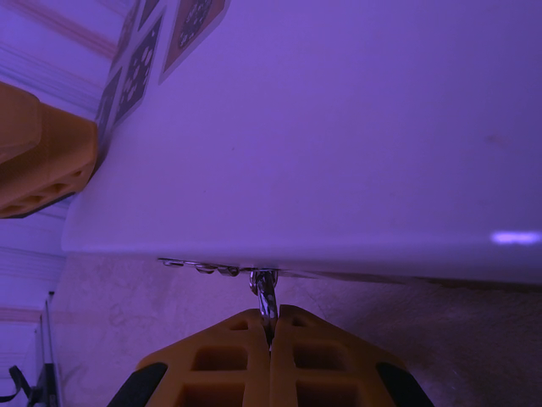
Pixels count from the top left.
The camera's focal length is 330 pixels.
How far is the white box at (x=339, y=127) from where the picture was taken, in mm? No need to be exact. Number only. 38
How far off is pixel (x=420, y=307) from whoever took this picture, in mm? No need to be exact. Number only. 103
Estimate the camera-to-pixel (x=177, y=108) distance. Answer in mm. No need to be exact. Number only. 76
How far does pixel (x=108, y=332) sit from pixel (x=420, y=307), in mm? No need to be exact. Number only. 306
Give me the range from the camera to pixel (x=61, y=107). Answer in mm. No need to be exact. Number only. 601
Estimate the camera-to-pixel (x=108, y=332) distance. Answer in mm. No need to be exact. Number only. 316
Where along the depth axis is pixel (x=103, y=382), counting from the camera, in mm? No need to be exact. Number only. 290
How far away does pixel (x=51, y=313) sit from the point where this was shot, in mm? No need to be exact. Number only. 555
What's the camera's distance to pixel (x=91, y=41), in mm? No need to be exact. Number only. 610
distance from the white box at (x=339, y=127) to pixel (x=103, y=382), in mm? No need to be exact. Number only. 339
